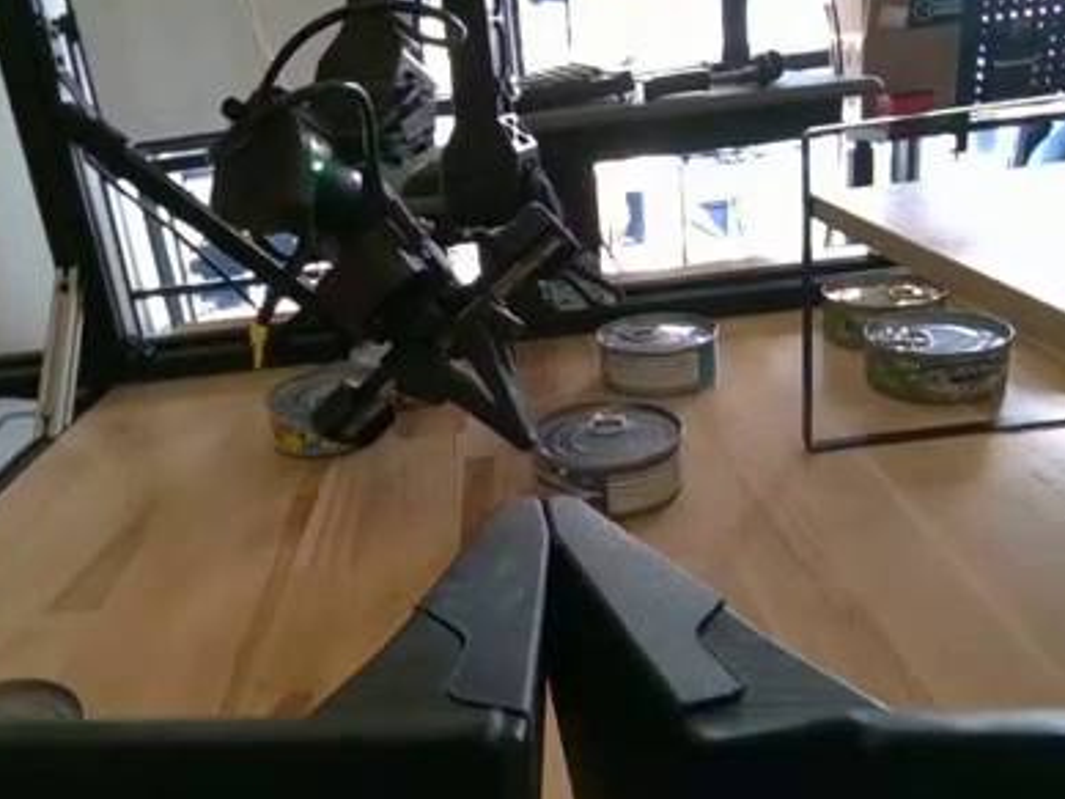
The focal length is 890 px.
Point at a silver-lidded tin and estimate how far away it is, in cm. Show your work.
Pixel: (605, 443)
Opposite edges: (536, 461), (679, 461)
Apparent span = 679 - 536 = 143 px
True span ~ 7.7 cm
Distance from the camera = focal length * true span / apparent span = 890 * 7.7 / 143 = 47.9 cm
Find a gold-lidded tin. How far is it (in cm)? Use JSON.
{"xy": [868, 295], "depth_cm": 65.3}
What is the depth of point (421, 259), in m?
0.486
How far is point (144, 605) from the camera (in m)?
0.445
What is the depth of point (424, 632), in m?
0.070
